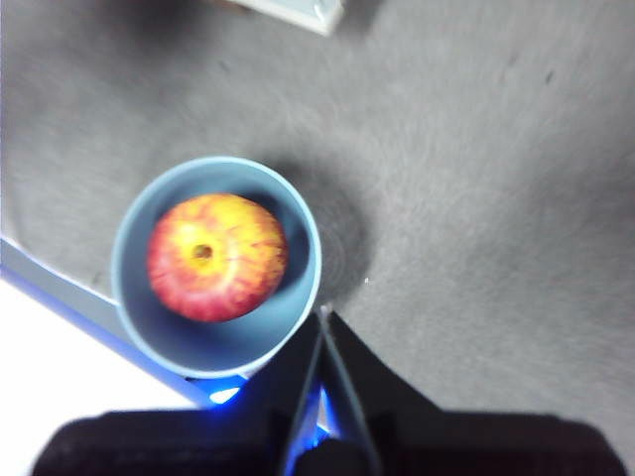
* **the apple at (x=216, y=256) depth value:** 0.236 m.
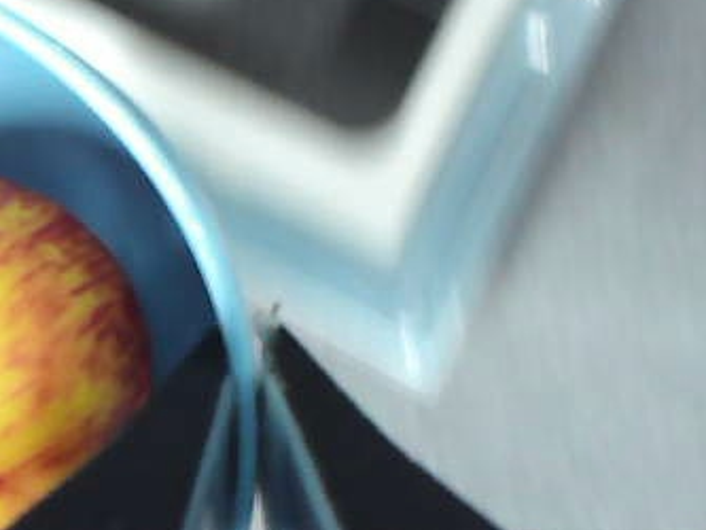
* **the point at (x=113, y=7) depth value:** 0.295 m.
